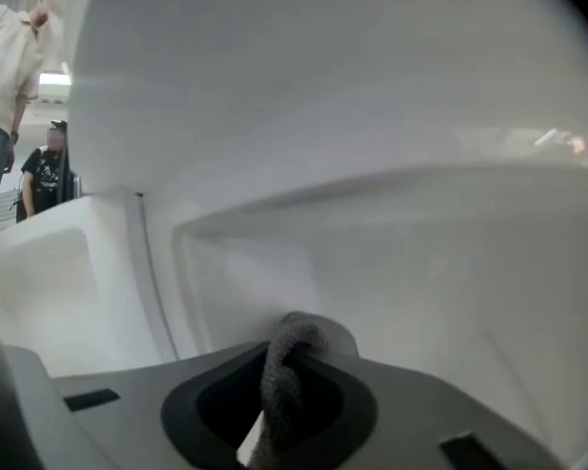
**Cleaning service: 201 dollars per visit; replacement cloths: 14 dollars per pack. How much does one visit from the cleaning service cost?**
One visit costs 201 dollars.

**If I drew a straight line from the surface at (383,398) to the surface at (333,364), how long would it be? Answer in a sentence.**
I'd say 0.028 m.

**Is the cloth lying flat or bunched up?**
The cloth is bunched up.

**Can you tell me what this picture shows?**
It shows a close view of smooth white moulded surfaces with a grey cloth at a dark gripper, and two people standing in the background at the upper left.

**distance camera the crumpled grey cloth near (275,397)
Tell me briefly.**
0.068 m.

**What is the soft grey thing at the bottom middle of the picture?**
It looks like a piece of grey cloth.

